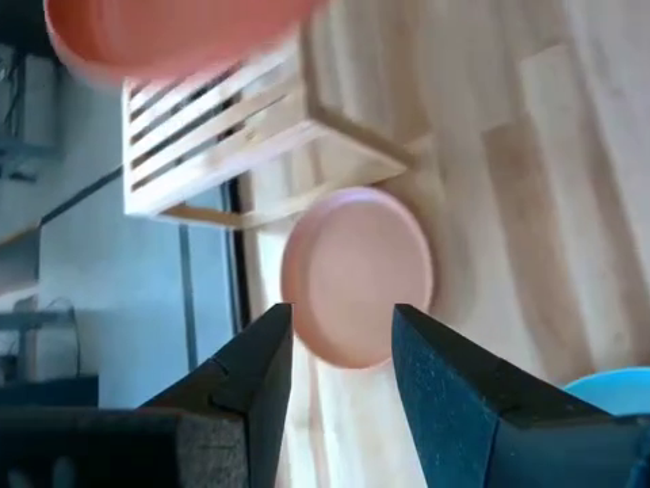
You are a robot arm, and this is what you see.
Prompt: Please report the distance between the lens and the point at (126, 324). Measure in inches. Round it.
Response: 92in

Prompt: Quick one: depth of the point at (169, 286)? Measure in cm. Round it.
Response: 212cm

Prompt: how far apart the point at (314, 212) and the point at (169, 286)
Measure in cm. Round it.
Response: 181cm

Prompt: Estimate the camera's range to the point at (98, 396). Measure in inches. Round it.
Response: 97in

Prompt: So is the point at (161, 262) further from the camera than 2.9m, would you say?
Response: no

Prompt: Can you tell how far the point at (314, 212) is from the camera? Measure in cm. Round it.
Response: 49cm

